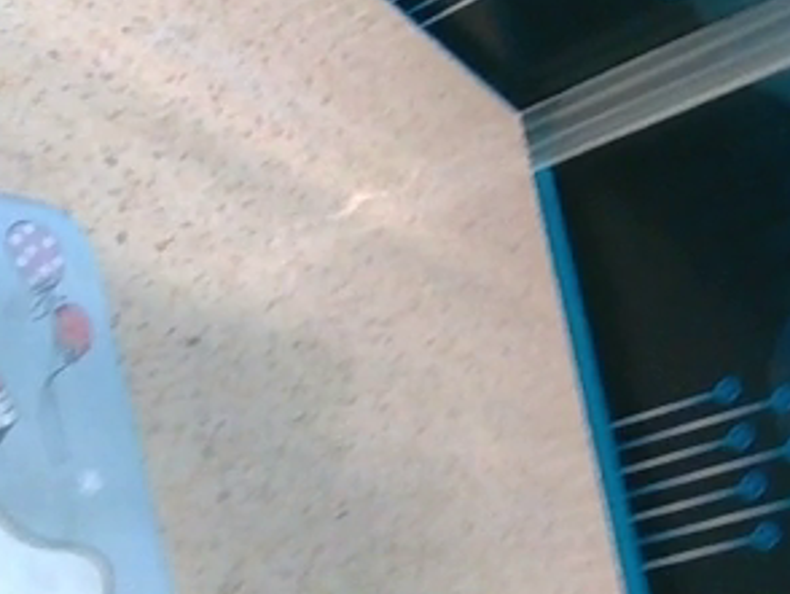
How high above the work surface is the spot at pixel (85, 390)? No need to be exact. It's 0.08 m up.
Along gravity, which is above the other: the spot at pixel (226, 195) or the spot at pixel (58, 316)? It's the spot at pixel (58, 316).
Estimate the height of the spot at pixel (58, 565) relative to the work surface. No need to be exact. It's 0.07 m up.
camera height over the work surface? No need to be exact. The camera is at 0.26 m.
